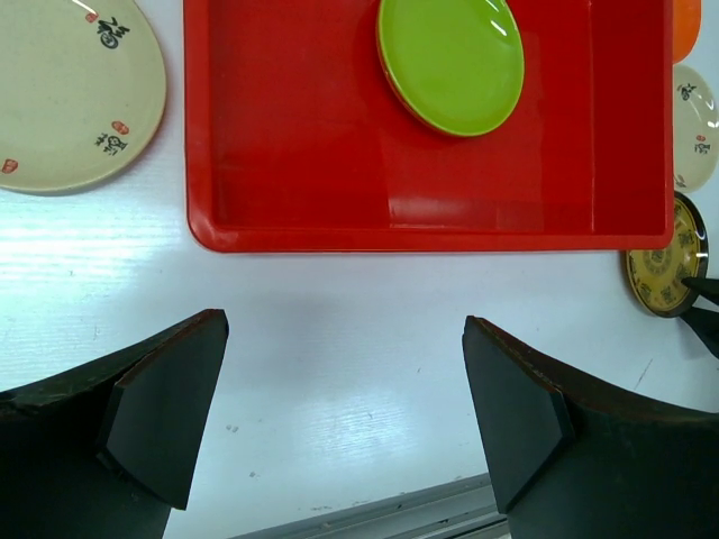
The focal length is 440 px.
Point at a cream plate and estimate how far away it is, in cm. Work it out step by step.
Position in the image: (694, 107)
Opposite edges: (695, 72), (695, 189)
Size in the image = 189 − 72 = 117 px
Actual size ≈ 14.5 cm
Distance = focal length × actual size ÷ size in the image = 440 × 14.5 ÷ 117 = 54.5 cm
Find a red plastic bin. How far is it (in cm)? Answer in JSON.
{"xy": [308, 157], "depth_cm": 34.4}
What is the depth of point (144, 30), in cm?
28.8
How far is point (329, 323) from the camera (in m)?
0.357
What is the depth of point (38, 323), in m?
0.275
